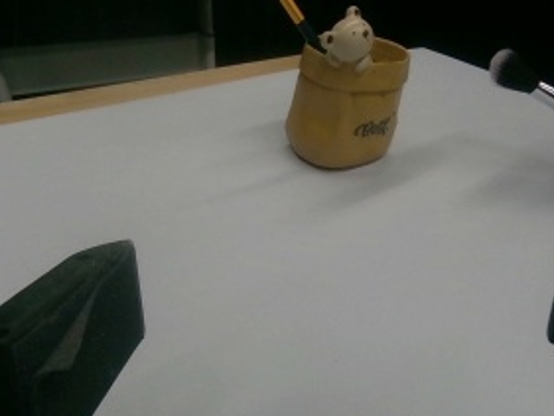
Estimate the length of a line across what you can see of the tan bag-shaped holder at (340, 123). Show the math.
Actual span ≈ 7.5 cm
Edge pixels: (295, 90), (397, 113)
Span in pixels = √((397 − 295)² + (113 − 90)²) = 105 px
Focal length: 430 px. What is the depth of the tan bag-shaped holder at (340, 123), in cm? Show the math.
Depth = focal length × actual span ÷ span in pixels = 430 × 7.5 ÷ 105 = 30.7 cm
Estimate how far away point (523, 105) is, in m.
0.462
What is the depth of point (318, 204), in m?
0.283
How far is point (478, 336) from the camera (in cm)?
20.8
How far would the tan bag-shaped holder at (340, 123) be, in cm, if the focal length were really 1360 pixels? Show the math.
Depth = focal length × actual span ÷ span in pixels = 1360 × 7.5 ÷ 105 = 97.1 cm
